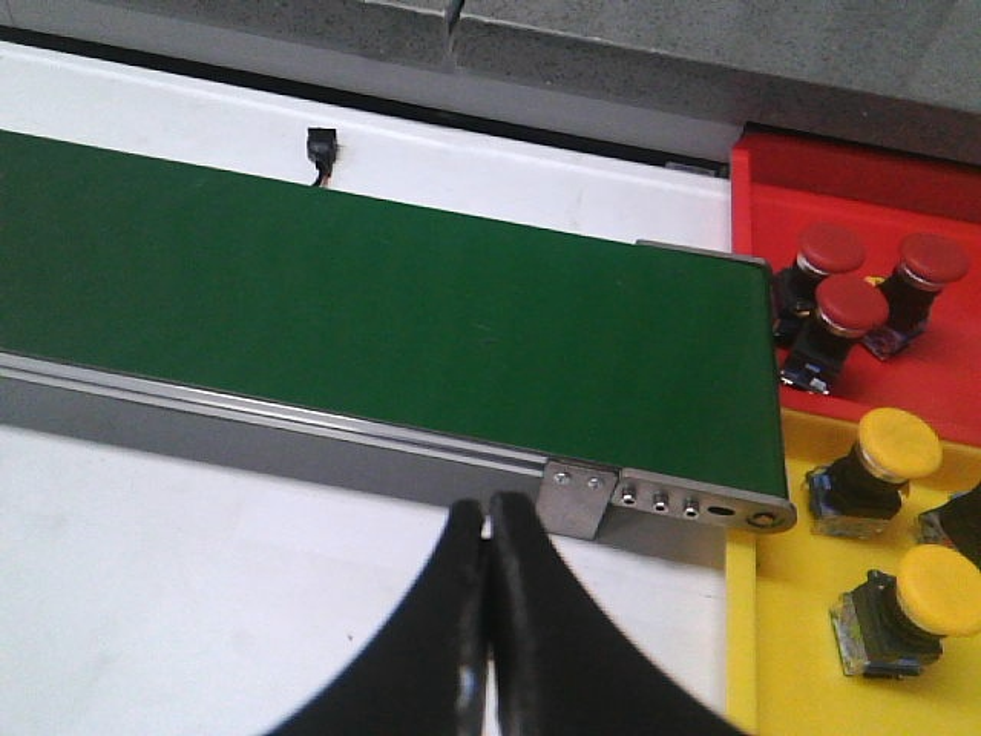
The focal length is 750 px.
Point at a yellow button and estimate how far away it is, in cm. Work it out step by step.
Location: (938, 583)
Edges: (938, 545), (938, 634)
Apparent span = 634 - 545 = 89 px
True span ≈ 3.6 cm
Distance from the camera = focal length * true span / apparent span = 750 * 3.6 / 89 = 30.3 cm
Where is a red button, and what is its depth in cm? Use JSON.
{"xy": [935, 259], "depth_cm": 43.1}
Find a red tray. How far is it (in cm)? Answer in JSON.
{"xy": [791, 183], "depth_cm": 57.4}
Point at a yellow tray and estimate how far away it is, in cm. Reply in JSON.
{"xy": [785, 578], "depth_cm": 38.5}
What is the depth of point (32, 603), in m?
0.354
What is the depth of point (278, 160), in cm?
56.1
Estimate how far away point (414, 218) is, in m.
0.430
